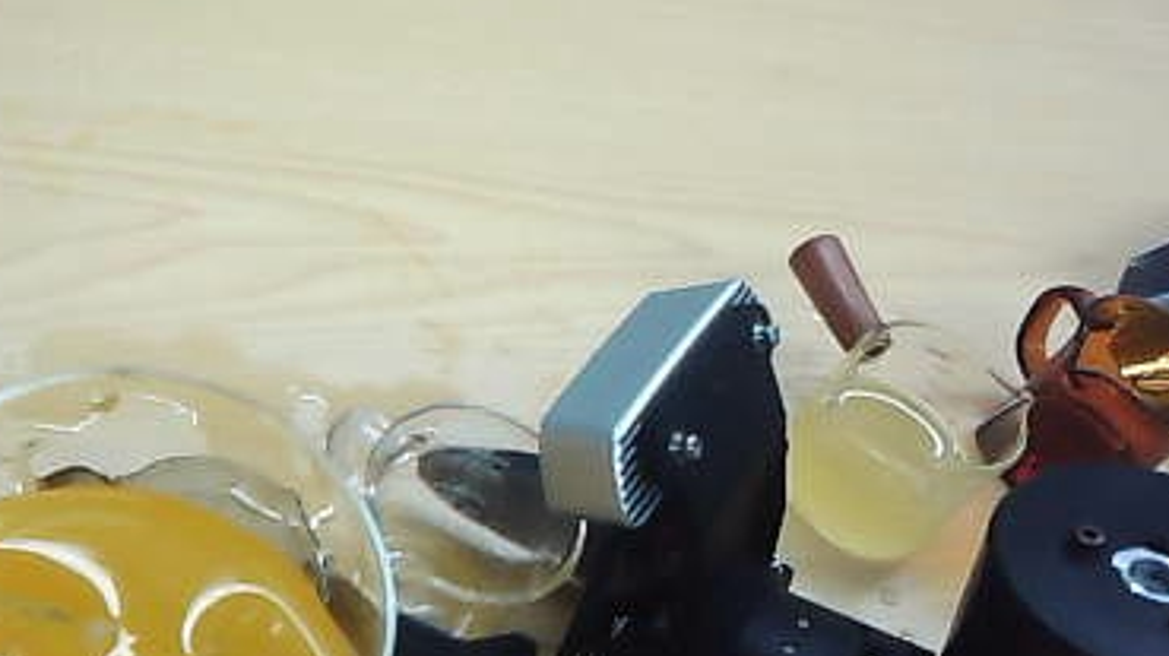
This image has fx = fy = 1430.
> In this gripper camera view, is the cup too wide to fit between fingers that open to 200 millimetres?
No
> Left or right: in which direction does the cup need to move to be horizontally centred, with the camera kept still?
Left
